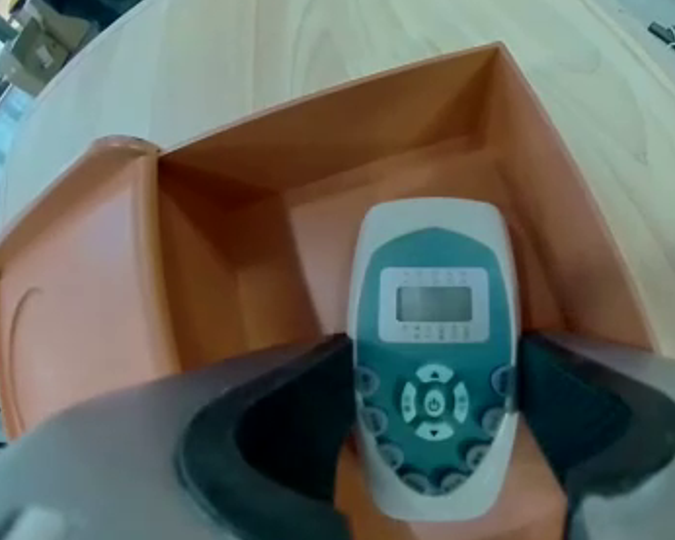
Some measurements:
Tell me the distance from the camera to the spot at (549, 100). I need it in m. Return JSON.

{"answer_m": 0.113}

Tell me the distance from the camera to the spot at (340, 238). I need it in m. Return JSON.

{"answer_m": 0.148}

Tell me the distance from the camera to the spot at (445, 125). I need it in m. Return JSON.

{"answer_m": 0.122}

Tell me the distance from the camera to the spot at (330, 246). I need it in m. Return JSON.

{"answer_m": 0.150}

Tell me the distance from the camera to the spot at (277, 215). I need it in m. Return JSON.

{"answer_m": 0.160}

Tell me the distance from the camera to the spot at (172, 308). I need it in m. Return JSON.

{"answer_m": 0.123}

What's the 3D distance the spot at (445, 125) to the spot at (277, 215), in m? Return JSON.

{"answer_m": 0.098}

